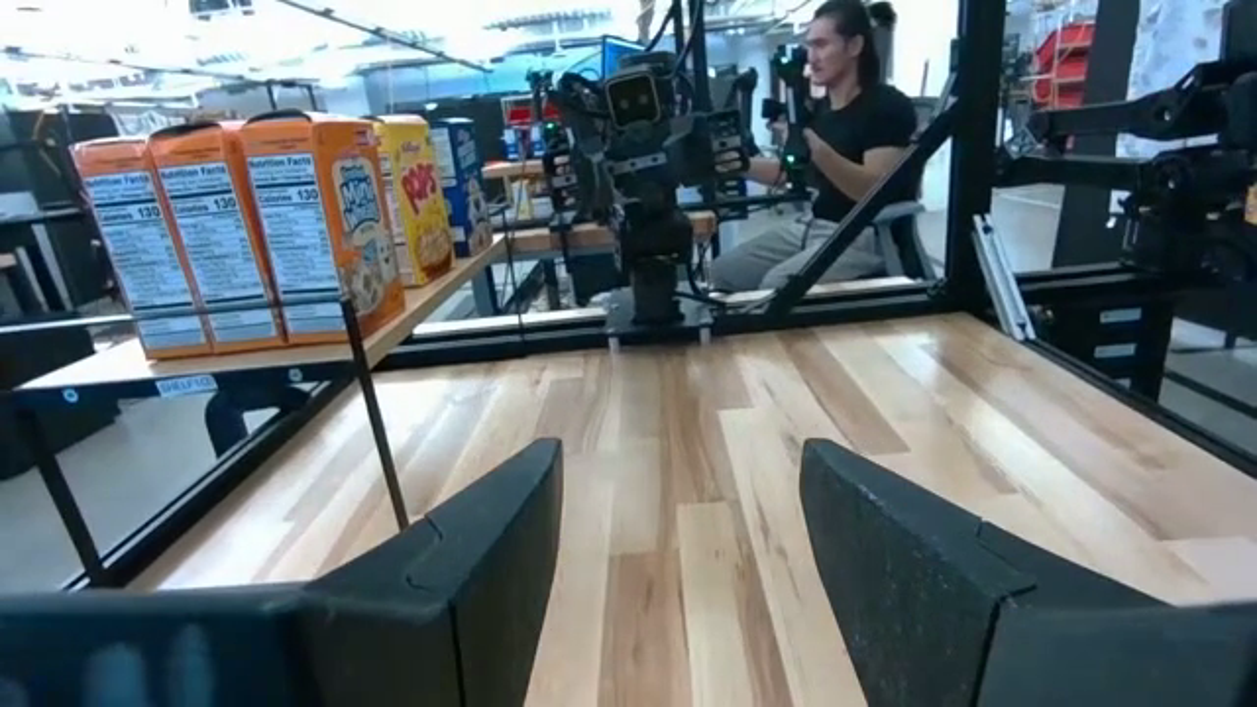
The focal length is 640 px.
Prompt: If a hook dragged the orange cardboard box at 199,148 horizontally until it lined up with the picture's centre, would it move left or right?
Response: right

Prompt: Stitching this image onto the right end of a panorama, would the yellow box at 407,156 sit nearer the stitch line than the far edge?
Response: yes

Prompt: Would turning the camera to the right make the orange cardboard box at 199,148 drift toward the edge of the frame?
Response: yes

